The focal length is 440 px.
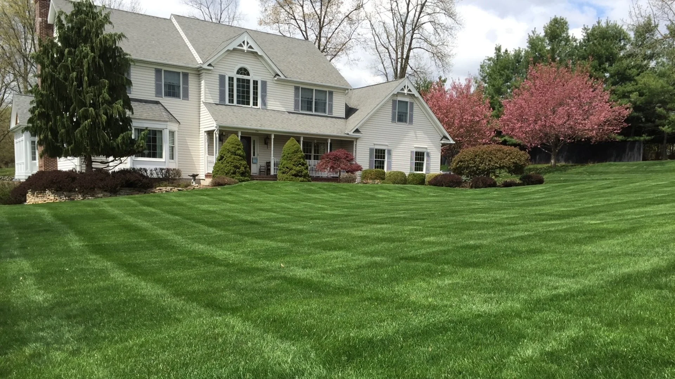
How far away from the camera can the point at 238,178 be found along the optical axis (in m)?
21.2

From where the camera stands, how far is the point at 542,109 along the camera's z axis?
108ft

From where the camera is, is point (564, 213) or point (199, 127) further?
point (199, 127)

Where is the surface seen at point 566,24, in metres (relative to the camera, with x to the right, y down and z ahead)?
(21.29, -15.35, 41.09)

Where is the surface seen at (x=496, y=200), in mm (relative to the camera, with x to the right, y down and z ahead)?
(5851, 394, 16250)

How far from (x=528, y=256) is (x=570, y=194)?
35.7ft

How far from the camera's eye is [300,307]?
4.52 meters

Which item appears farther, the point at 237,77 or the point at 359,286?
the point at 237,77

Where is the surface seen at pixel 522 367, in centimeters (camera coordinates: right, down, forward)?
(128, 123, 306)

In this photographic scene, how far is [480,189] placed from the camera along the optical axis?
2133cm

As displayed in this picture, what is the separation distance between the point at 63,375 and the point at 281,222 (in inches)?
312

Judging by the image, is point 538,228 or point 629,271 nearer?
point 629,271

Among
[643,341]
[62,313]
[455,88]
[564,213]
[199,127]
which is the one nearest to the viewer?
[643,341]

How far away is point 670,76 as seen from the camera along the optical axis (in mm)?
32688

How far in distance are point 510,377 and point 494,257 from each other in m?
3.50

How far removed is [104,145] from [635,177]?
80.6ft

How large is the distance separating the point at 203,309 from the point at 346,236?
14.1 ft

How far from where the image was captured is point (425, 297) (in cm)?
468

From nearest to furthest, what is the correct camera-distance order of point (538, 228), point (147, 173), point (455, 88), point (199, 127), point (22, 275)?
point (22, 275)
point (538, 228)
point (147, 173)
point (199, 127)
point (455, 88)

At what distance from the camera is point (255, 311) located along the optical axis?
447 centimetres

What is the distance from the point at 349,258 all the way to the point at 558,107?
1246 inches

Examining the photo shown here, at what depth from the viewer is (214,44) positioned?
25.6 m

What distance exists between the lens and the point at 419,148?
29859 mm
